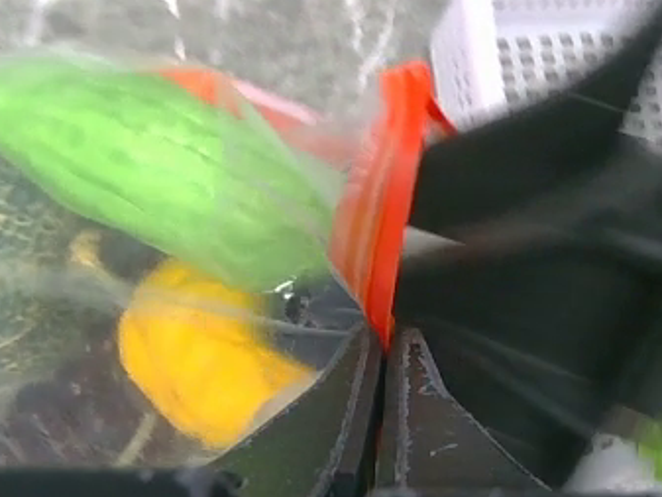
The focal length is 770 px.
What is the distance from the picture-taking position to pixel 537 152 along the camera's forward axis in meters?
0.227

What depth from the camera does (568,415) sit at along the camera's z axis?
0.156 metres

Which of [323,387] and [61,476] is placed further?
[323,387]

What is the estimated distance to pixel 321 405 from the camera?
10.2 cm

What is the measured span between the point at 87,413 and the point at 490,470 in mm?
301

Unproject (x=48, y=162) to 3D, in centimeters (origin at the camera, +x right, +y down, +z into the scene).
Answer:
(-8.2, -2.5, 23.6)

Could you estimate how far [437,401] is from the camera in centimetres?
10.2

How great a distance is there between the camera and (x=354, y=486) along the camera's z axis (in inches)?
3.00

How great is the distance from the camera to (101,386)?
13.76 inches

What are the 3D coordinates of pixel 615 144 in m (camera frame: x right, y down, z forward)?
(0.084, -0.031, 0.220)

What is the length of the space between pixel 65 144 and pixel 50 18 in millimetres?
145

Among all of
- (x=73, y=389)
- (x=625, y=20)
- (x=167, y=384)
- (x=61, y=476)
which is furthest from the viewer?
(x=625, y=20)

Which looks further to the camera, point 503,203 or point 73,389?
point 73,389

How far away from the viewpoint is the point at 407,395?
0.342 ft

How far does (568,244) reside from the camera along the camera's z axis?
145 millimetres

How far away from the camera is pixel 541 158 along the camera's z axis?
0.228 meters

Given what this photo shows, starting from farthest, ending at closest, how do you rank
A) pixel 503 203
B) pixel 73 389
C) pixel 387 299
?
1. pixel 73 389
2. pixel 503 203
3. pixel 387 299

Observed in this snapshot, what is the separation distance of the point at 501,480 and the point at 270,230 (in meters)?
0.163

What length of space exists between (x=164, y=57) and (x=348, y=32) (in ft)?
0.315

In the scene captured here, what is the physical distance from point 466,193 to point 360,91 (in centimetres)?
18.3

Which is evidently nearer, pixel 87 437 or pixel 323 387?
pixel 323 387

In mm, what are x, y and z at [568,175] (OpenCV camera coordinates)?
(72, -22, 226)

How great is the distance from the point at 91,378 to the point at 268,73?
0.165 metres
